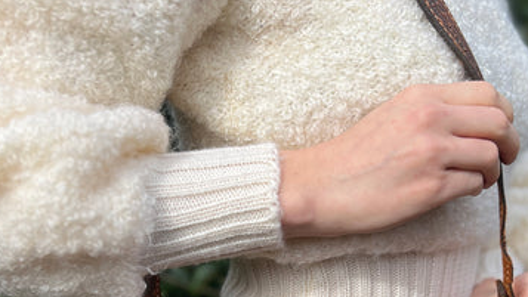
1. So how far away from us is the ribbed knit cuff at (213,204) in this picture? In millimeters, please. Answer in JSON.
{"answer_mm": 674}
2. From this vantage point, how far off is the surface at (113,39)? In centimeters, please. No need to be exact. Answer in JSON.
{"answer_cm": 64}
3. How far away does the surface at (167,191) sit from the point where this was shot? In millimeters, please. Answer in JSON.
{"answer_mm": 675}
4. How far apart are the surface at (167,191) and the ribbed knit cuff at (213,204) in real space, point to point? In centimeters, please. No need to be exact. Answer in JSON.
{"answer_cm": 3}
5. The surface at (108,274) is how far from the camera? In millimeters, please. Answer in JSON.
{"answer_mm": 665}
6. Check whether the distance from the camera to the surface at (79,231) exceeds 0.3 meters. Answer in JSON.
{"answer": true}
